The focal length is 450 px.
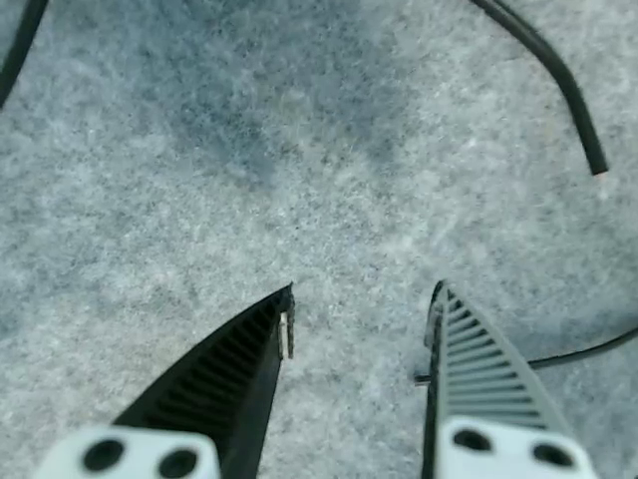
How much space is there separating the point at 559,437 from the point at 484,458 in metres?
0.01

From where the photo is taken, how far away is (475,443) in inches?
2.97

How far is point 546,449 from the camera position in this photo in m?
0.07

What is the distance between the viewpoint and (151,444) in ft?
0.24

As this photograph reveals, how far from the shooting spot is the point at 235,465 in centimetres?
8.4

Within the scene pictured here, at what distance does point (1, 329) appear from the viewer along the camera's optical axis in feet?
0.52

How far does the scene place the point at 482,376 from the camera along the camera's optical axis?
0.299 feet

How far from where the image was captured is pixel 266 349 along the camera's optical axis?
109 millimetres

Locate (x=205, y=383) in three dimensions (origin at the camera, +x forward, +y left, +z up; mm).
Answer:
(94, 23, -30)

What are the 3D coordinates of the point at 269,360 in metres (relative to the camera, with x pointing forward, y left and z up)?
(0.112, 0.012, -0.030)

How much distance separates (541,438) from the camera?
0.246 ft

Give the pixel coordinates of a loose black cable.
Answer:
[556, 69]

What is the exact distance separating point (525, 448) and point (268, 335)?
61mm
